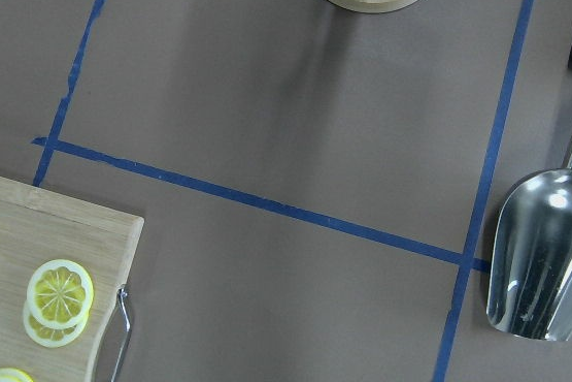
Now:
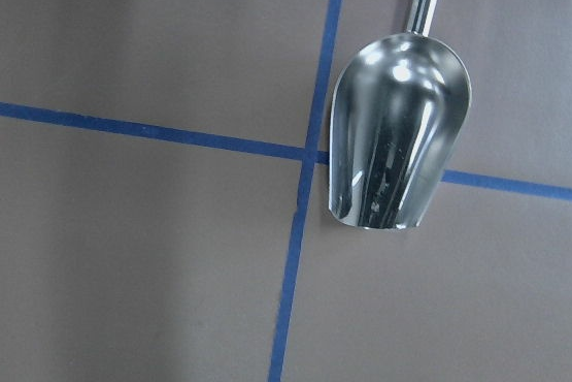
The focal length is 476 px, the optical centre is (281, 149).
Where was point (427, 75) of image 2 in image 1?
out of view
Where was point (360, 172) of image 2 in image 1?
[514, 284]
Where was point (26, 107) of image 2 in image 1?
[239, 193]
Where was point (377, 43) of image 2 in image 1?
[540, 175]
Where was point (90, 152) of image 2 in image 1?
[283, 234]
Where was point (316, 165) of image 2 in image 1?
[472, 271]
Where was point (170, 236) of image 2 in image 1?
[339, 315]
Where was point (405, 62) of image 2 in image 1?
[563, 192]
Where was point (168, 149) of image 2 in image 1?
[345, 240]
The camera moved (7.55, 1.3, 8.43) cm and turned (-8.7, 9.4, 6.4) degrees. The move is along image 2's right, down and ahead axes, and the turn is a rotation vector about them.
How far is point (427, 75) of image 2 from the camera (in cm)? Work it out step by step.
In image 1: out of view, so can't triangulate
Depth ≈ 32.6 cm
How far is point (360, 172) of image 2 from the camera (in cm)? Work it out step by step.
In image 1: (514, 284)
Lens distortion: small
Without the rotation = (514, 284) rotated by (8.7, -9.4, -6.4) degrees = (427, 183)
Disparity in x = 427 - 360 = 67 px
Pixels from centre = 427 - 281 = 146 px
Depth = (focal length × move right - pixels from centre × move ahead) / disparity = (476 × 7.55 - 146 × 8.43) / 67 = (3593.8 - 1230.78) / 67 = 2363.02 / 67 = 35.3 cm
